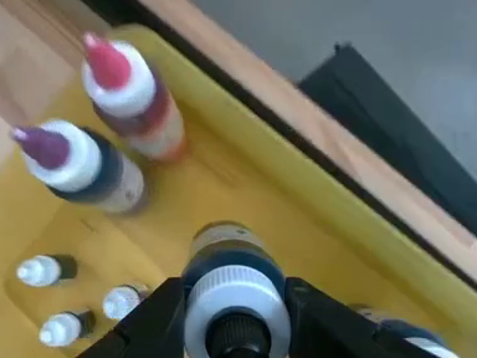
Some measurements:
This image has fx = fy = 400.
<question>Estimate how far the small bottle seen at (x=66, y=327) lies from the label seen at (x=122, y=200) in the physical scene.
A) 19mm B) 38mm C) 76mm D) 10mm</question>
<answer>C)</answer>
